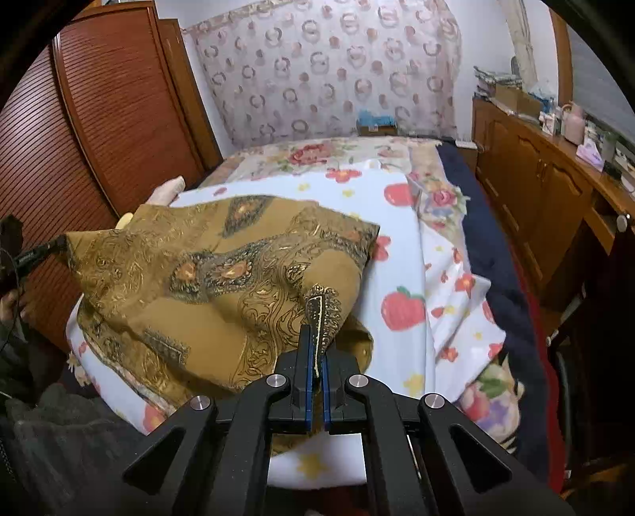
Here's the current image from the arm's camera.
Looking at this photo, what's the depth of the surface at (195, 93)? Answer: About 1.503 m.
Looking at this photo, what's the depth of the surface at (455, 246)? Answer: About 0.606 m.
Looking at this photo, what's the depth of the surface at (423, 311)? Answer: About 0.217 m.
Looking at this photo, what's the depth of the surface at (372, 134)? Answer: About 1.634 m.
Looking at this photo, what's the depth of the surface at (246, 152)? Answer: About 1.436 m.
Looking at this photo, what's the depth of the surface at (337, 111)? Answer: About 1.753 m.
